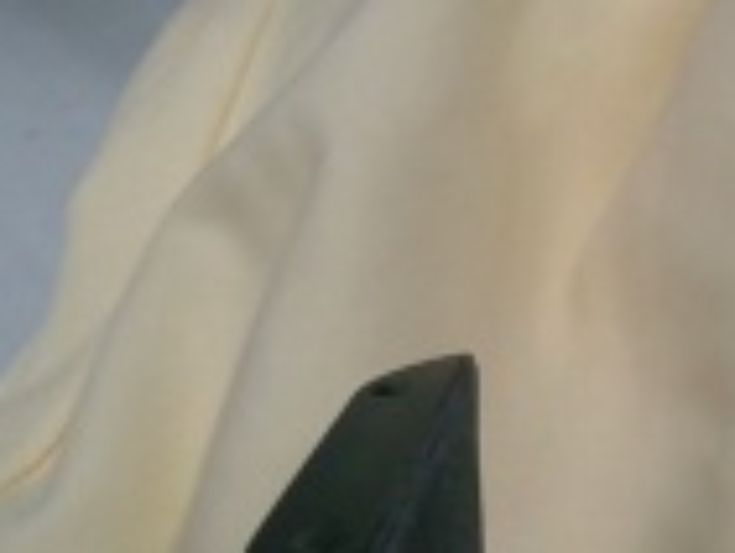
* **the surface at (576, 195) → the surface at (409, 482) length:** 3.6in.
* **the surface at (351, 226) → the surface at (54, 388) length:** 2.9in.
* **the surface at (638, 299) → the surface at (143, 508) length:** 3.0in.
* **viewer distance to the surface at (351, 226):** 6.1in.
* **distant one of the surface at (518, 461), the surface at (409, 482):** The surface at (518, 461).
* **the surface at (54, 388) vs the surface at (638, 299) nearer:** The surface at (638, 299).
